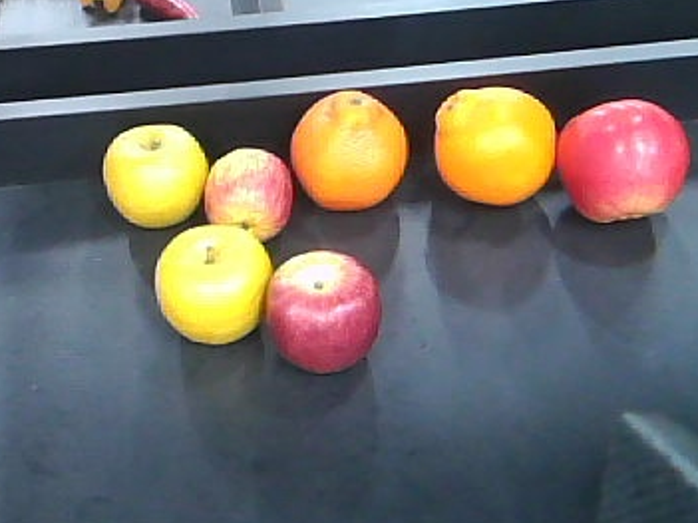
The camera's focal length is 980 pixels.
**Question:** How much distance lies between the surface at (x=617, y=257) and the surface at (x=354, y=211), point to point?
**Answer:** Roughly 201 millimeters.

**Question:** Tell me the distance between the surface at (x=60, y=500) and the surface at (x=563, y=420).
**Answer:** Best guess: 316 millimeters.

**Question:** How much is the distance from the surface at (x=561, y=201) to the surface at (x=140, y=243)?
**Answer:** They're about 334 millimeters apart.

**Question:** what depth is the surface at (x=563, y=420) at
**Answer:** Estimated at 637 millimeters.

